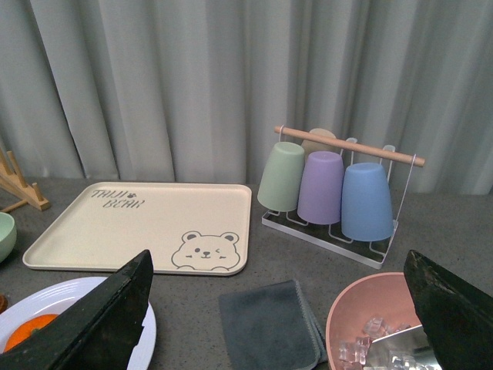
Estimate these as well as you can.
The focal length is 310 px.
Would the orange at pixel [18, 335] get closer to the centre if the camera's view shifted right? Answer in JSON.
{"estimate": "no"}

Taking horizontal pixel position as a number rising toward the right, does the blue cup at pixel [367, 221] score lower than the orange at pixel [18, 335]? Answer in JSON.
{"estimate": "no"}

Tapping the plate at pixel [54, 300] on its left edge sends it which way, away from the centre or toward the centre of the image? Answer in JSON.
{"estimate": "toward the centre"}

Would a gripper nudging the plate at pixel [54, 300] straight to the image's closest side edge push it right or left? Answer in JSON.
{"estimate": "left"}

